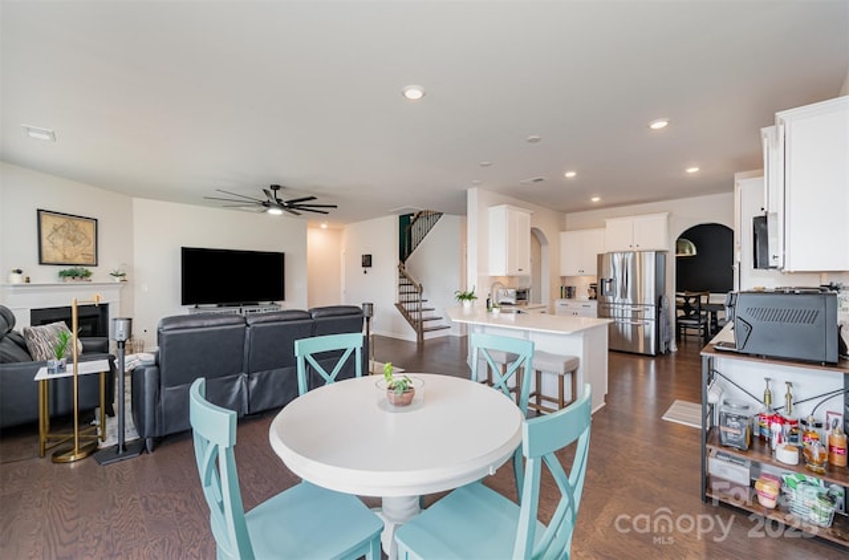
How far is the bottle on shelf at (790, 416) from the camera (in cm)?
195.9
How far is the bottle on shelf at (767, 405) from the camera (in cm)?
208.8
